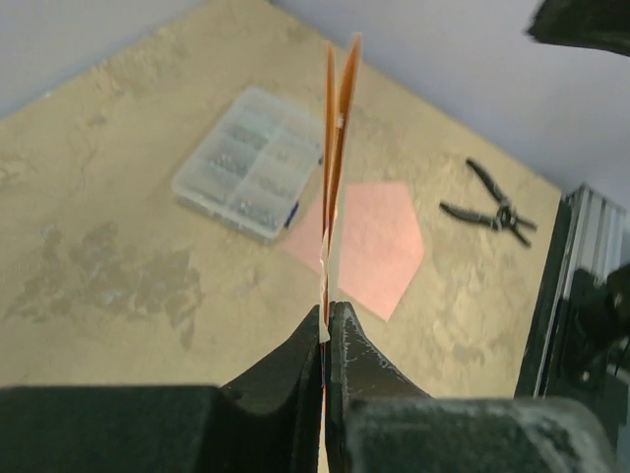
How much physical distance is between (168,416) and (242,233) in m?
0.50

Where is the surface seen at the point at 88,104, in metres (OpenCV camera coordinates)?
(-0.289, -0.168, 0.570)

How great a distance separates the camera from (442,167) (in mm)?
683

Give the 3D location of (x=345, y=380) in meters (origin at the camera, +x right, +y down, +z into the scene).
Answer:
(0.006, 0.028, 0.080)

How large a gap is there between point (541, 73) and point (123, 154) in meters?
0.64

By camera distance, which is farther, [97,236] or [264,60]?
[264,60]

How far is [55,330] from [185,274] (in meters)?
0.13

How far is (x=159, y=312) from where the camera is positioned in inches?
18.19

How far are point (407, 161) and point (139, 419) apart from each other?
2.196 feet

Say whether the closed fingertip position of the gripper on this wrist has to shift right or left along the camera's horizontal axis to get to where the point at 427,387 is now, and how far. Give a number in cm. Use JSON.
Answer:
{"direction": "right", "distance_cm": 12.8}

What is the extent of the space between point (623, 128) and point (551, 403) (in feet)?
2.65

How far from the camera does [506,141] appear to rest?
29.76 inches

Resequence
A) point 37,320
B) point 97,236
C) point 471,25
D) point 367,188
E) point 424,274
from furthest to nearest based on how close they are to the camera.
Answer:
point 471,25, point 367,188, point 424,274, point 97,236, point 37,320

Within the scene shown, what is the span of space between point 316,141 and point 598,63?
44.8 cm

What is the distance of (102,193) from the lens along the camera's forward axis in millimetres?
513

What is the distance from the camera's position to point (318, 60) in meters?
0.73

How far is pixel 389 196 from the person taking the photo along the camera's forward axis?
622 mm

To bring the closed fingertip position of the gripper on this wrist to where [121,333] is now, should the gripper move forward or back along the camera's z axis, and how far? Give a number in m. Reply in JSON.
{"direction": "forward", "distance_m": 0.295}

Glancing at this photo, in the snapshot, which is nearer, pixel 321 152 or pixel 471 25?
pixel 321 152

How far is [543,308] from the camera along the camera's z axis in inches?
23.21

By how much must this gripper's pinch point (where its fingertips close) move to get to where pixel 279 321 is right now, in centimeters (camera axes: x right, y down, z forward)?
(-4.6, 7.1, 33.9)

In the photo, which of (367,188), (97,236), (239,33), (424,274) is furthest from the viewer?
(239,33)

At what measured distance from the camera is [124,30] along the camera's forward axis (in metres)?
0.62

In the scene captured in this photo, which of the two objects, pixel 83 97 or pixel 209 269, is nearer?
pixel 209 269

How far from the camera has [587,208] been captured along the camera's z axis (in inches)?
28.37

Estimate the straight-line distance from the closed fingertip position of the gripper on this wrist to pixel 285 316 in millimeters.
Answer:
354

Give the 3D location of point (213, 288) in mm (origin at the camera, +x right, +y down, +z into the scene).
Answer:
(-113, 58, 489)
